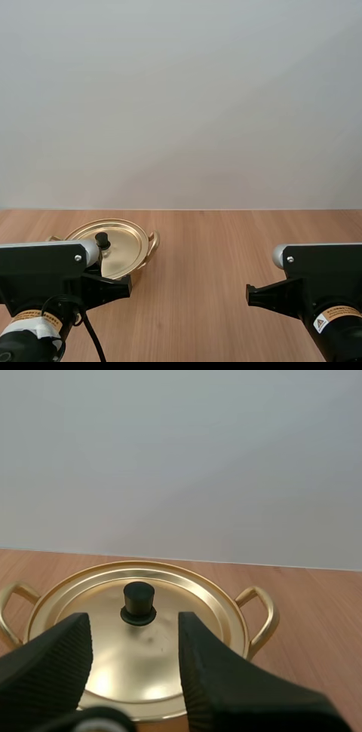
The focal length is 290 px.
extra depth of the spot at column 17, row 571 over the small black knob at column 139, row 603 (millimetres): 168
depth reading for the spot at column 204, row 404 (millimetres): 345
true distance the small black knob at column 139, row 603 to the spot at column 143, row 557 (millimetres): 235
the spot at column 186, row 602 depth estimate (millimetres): 256
